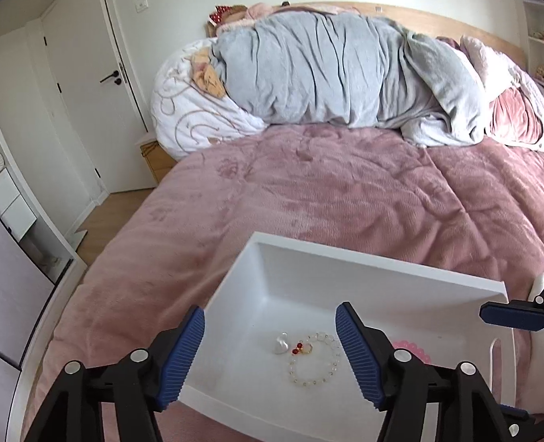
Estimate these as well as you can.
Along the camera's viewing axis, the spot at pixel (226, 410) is 12.5 centimetres out.
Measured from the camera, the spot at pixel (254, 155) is 63.5 centimetres away.
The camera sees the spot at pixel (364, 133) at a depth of 69.0 centimetres.
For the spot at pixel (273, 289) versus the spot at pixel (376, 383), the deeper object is the spot at pixel (273, 289).
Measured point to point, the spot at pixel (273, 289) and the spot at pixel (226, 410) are 17.9 centimetres apart.
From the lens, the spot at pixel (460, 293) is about 18.1 centimetres away.
